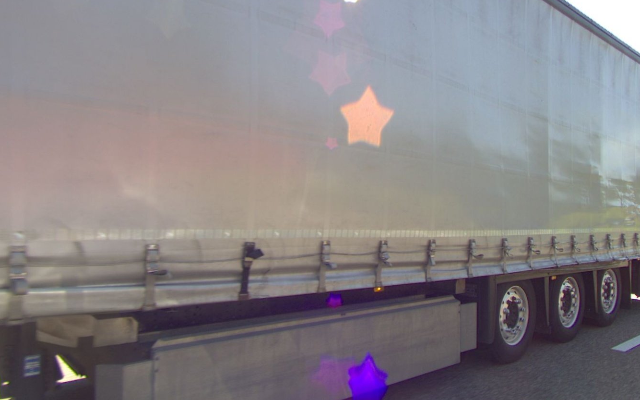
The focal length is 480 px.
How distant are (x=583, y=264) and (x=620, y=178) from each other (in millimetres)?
1736

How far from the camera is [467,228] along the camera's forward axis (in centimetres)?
399

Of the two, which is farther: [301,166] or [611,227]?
[611,227]

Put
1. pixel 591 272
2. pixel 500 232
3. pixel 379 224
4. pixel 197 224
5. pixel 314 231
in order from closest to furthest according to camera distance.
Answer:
pixel 197 224
pixel 314 231
pixel 379 224
pixel 500 232
pixel 591 272

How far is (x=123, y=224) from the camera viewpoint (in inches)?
87.0

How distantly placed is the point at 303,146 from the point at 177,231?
984 mm

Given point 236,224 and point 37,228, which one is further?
point 236,224

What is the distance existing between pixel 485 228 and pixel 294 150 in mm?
2138

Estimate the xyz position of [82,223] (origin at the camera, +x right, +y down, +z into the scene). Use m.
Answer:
(-1.04, 0.10, 2.11)

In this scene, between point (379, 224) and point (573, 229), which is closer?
point (379, 224)

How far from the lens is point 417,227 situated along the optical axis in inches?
138

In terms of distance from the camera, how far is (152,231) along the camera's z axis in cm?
230

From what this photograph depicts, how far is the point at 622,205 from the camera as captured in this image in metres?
6.47

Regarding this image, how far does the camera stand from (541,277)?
5581 millimetres

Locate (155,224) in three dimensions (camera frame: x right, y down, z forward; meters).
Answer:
(-0.82, 0.12, 2.40)

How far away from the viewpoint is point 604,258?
19.3ft

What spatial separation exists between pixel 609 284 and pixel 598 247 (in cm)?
77

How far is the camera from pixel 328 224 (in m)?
3.01

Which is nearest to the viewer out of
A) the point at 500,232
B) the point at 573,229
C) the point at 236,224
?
the point at 236,224

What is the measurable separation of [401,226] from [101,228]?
2004mm

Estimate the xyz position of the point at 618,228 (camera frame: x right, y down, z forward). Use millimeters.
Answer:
(4184, 389, 6581)

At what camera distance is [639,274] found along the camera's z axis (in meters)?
7.45

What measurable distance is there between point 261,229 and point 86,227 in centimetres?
90
